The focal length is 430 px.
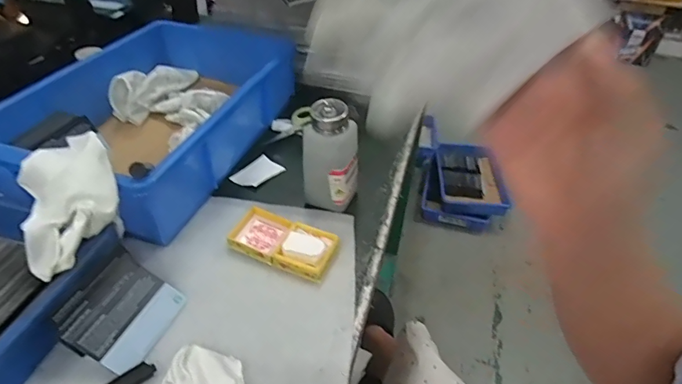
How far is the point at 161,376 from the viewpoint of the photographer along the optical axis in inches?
13.99

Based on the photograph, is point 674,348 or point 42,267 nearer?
point 674,348

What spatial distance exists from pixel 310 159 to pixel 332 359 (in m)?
0.21

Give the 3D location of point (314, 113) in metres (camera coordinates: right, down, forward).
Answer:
(-0.028, -0.080, 0.448)

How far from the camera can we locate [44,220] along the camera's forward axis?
364mm

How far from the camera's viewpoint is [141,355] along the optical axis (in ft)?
1.20

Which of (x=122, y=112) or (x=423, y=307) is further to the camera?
(x=423, y=307)

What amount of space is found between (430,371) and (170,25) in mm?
646

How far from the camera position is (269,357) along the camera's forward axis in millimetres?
374

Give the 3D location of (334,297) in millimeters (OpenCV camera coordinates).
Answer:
(-6, 103, 422)

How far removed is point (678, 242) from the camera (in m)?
1.51

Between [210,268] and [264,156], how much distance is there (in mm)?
190

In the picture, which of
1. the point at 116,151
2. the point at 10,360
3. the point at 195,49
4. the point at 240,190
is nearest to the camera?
the point at 10,360

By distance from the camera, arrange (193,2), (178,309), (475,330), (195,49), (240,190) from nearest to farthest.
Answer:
(178,309) → (240,190) → (195,49) → (193,2) → (475,330)

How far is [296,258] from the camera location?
0.43 m

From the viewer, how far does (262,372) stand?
14.33 inches

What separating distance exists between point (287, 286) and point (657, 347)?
300 millimetres

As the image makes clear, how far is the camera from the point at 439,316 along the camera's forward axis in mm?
1381

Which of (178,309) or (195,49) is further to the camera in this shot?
(195,49)

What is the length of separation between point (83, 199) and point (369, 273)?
0.27 m

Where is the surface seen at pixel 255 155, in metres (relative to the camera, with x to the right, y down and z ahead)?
(-0.116, -0.050, 0.587)

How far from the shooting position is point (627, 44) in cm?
234.6

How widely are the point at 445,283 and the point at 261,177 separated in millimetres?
1056
